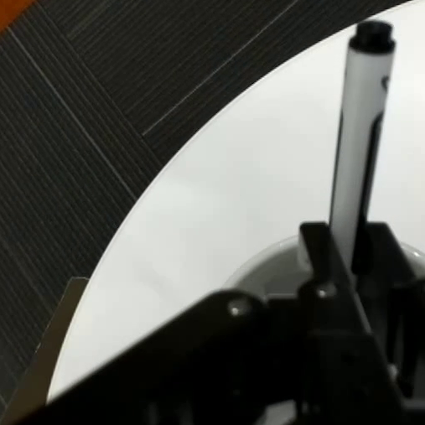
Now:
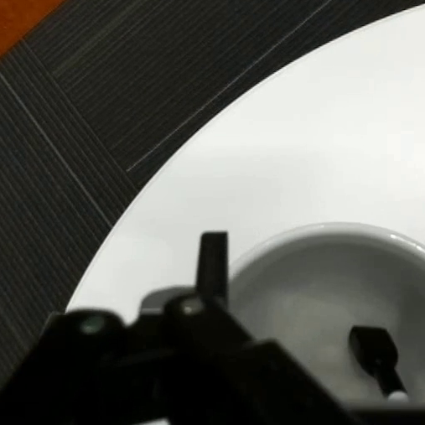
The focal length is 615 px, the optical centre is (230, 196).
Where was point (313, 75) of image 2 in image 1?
[321, 61]
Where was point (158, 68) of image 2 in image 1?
[173, 29]
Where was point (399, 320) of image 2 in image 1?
hidden
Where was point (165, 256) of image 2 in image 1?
[176, 242]
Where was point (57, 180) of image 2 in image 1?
[74, 144]
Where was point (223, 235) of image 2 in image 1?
moved
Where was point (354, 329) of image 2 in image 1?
hidden
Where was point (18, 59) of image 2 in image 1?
[32, 21]
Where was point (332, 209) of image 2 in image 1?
hidden
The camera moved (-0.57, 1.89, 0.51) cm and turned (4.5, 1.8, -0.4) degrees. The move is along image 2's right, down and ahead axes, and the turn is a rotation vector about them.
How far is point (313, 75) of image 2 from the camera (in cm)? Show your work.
Same point in image 1: (321, 61)
Lens distortion: small
With the camera's turn undone = (321, 61) rotated by (-4.5, -1.8, 0.4) degrees = (301, 112)
Disparity in y = 112 − 75 = 37 px
Pixels from centre = 112 − 196 = -84 px
Depth = (focal length × move down − pixels from centre × move ahead) ÷ disparity = (615 × 1.89 − (-84) × 0.51) ÷ 37 = (1162.35 − (-42.84)) ÷ 37 = 1205.19 ÷ 37 = 32.6 cm
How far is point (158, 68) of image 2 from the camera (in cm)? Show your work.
Same point in image 1: (173, 29)
Lens distortion: small
With the camera's turn undone = (173, 29) rotated by (-4.5, -1.8, 0.4) degrees = (156, 79)
Disparity in y = 79 − 68 = 11 px
Pixels from centre = 79 − 196 = -117 px
Depth = (focal length × move down − pixels from centre × move ahead) ÷ disparity = (615 × 1.89 − (-117) × 0.51) ÷ 11 = (1162.35 − (-59.67)) ÷ 11 = 1222.02 ÷ 11 = 111.1 cm
